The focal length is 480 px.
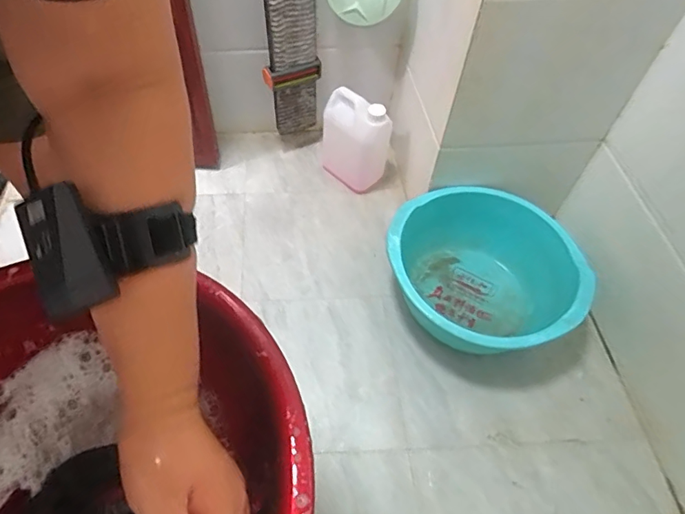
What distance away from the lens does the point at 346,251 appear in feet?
3.569

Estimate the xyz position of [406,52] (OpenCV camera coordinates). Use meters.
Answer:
(0.137, -0.447, 1.025)

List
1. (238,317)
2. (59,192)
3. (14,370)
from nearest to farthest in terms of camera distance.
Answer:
(59,192) < (238,317) < (14,370)

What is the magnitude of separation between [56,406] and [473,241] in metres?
0.880

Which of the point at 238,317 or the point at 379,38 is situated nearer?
the point at 238,317

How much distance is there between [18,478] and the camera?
399mm

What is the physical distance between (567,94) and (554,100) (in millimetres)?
25

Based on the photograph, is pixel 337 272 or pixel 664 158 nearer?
pixel 664 158

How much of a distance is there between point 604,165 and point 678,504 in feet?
1.863

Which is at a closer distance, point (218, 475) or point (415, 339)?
point (218, 475)

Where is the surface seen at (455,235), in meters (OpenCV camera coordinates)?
(0.253, -0.055, 1.129)

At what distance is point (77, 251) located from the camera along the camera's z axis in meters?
0.244

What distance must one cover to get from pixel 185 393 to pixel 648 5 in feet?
2.563

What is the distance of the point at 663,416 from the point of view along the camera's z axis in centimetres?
86.9

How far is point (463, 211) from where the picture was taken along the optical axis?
43.35 inches

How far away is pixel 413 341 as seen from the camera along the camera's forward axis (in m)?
0.974

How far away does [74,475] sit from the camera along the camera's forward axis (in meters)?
0.305

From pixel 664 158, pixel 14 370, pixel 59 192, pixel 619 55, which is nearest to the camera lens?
pixel 59 192

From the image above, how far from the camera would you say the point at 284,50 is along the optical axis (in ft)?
3.229

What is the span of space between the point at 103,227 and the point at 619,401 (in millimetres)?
953

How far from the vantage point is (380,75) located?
1.108 m

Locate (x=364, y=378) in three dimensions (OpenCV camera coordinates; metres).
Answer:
(0.036, 0.223, 0.944)

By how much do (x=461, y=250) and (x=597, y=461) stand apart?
453 millimetres
